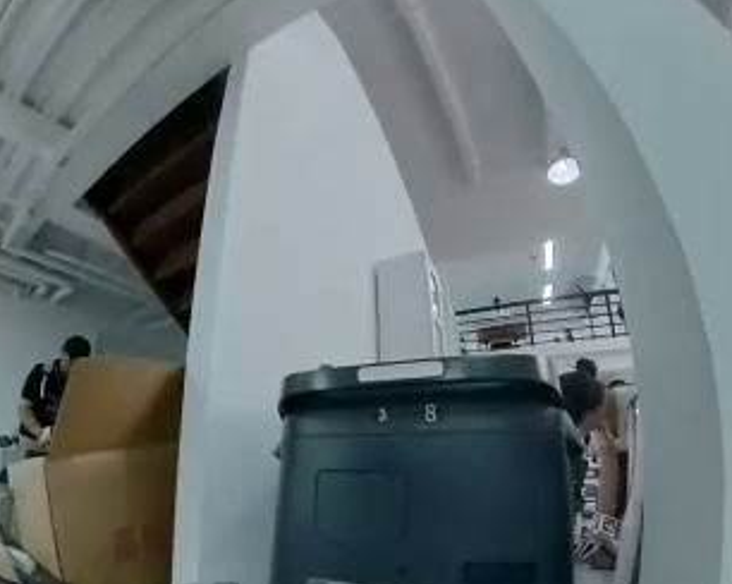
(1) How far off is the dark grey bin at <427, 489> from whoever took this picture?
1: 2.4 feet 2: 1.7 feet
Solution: 2
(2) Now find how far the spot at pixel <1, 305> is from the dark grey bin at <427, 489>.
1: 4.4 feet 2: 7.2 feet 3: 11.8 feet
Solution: 3
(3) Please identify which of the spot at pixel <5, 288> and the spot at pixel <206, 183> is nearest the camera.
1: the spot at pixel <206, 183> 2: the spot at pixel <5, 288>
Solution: 1
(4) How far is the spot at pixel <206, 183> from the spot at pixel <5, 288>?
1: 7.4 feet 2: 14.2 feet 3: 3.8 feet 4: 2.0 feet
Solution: 1
